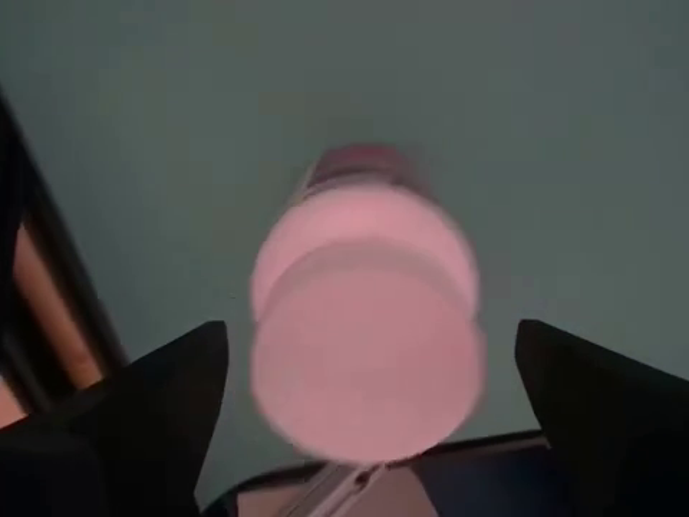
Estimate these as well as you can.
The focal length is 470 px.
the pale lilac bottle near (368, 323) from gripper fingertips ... 11 mm.
